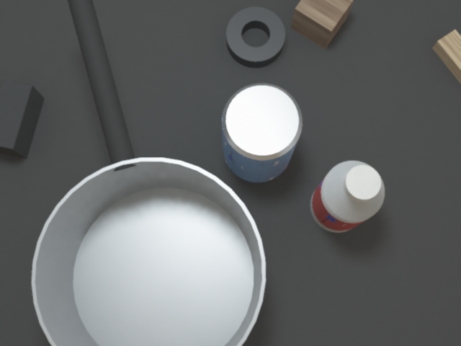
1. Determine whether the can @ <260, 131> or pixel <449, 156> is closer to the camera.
The can @ <260, 131>.
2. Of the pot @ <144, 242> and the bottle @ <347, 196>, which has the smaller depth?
The bottle.
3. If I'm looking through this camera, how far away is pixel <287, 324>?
0.602m.
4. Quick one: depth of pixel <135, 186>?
0.602m.
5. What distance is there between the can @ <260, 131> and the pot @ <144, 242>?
0.182m.
